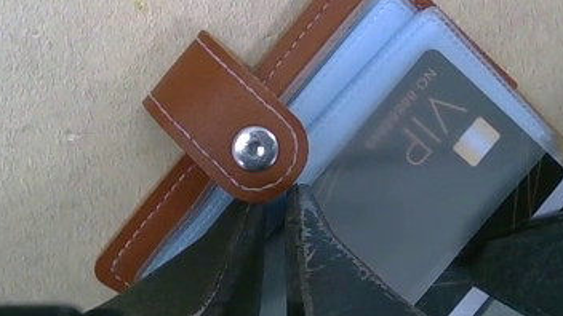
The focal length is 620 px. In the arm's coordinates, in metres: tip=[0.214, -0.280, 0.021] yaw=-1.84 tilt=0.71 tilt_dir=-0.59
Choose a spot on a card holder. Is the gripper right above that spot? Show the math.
Card holder: at (208, 106)
Where the gripper would land: (265, 186)
Offset right in the image ≈ -0.016 m
Offset up in the image ≈ 0.023 m
Image right, in the arm's axes = (cos(yaw), sin(yaw)) = (cos(-1.84), sin(-1.84)) = (-0.266, -0.964)
Image up, in the arm's axes = (-sin(yaw), cos(yaw)) = (0.964, -0.266)
Move = offset right × image right + offset up × image up = -0.016 × (-0.266, -0.964) + 0.023 × (0.964, -0.266) = (0.026, 0.009) m
Goal = tip + move = (0.214, -0.280) + (0.026, 0.009) = (0.240, -0.271) m
Distance to move = √(0.026² + 0.009²) = 0.028 m
Lined up (within 0.02 m)? 0.028 ≥ 0.02, so no
